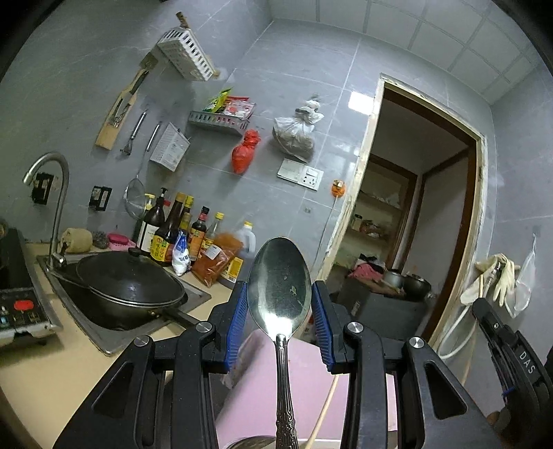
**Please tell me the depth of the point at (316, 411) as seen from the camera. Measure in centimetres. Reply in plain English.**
From the lens, the point at (316, 411) is about 26.6 centimetres away.

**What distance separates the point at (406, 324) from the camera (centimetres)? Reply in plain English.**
The point at (406, 324) sits 109.9 centimetres from the camera.

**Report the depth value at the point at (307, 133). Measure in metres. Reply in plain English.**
Relative to the camera, the point at (307, 133) sits at a depth of 0.746 metres.

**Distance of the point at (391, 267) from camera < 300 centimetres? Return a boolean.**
true

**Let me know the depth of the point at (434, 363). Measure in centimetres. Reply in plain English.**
Along the camera's viewing axis, the point at (434, 363) is 4.8 centimetres out.

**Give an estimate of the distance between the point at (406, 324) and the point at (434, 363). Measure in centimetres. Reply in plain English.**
The vector from the point at (406, 324) to the point at (434, 363) has a length of 141.6 centimetres.

